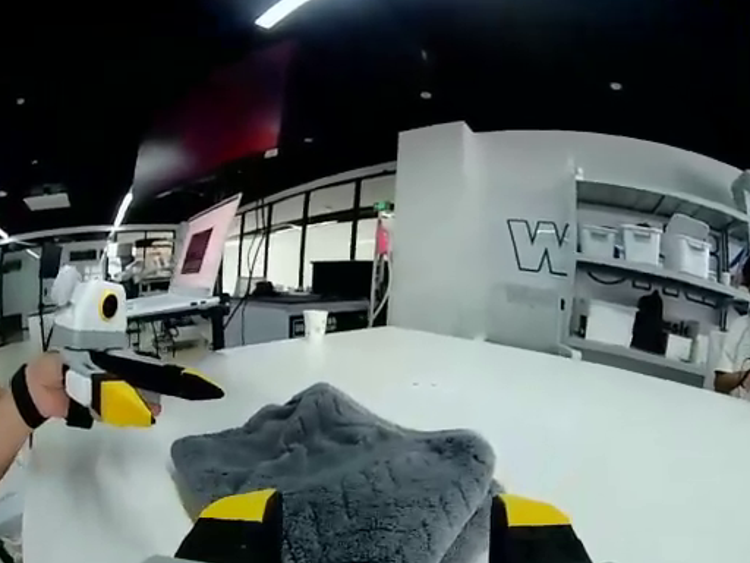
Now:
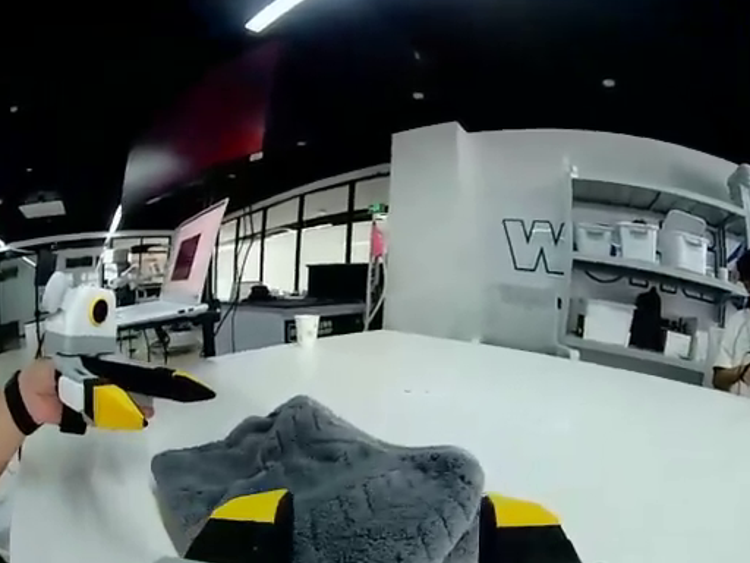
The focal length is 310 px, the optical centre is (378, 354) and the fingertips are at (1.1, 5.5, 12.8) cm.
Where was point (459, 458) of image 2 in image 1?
[472, 440]
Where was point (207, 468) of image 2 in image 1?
[230, 451]
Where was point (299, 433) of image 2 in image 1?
[321, 417]
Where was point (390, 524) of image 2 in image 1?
[414, 494]
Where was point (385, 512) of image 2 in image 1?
[409, 484]
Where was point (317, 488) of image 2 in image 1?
[339, 467]
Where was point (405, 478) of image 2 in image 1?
[422, 458]
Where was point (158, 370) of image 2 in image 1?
[167, 367]
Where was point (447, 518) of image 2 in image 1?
[465, 490]
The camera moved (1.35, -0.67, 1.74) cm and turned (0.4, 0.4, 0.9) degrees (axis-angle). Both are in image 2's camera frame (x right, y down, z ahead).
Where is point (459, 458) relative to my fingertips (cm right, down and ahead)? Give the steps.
Match in image 1: (472, 440)
Lens distortion: too large to triangulate
Depth by eye: about 18.7 cm
Right of the camera: about 5.3 cm
Down from the camera: about 6.7 cm
Offset = (right, down, depth) - fingertips = (5.3, 6.7, 18.7) - (1.1, 5.5, 12.8) = (4.2, 1.2, 5.9) cm
Between the fingers? no
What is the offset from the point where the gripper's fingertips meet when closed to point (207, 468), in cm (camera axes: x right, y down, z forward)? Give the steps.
Match in image 1: (230, 451)
Lens distortion: too large to triangulate
Depth by eye: about 21.0 cm
Right of the camera: about -13.8 cm
Down from the camera: about 9.2 cm
Offset = (right, down, depth) - fingertips = (-13.8, 9.2, 21.0) - (1.1, 5.5, 12.8) = (-14.9, 3.7, 8.2) cm
Between the fingers? no
